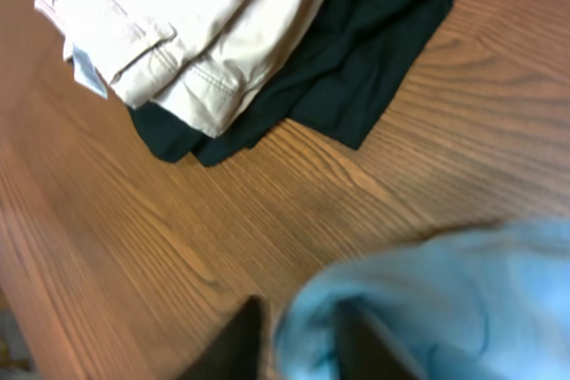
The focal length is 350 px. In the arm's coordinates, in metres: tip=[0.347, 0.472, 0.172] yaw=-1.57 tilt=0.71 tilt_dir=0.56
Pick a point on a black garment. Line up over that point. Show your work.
Black garment: pixel (331, 89)
Spot straight below the gripper: (395, 270)
Error right in the image ≈ -0.041 m
Error up in the image ≈ 0.139 m
Image right, in the arm's axes = (cos(yaw), sin(yaw)) = (cos(-1.57), sin(-1.57)) = (0.001, -1.000)
Image up, in the arm's axes = (-sin(yaw), cos(yaw)) = (1.000, 0.001)
Move = error right × image right + error up × image up = -0.041 × (0.001, -1.000) + 0.139 × (1.000, 0.001) = (0.139, 0.041) m
Goal = tip + move = (0.347, 0.472) + (0.139, 0.041) = (0.486, 0.513) m
Distance to move = √(0.139² + 0.041²) = 0.145 m
Lined up before the move (within 0.02 m)? 0.145 ≥ 0.02, so no
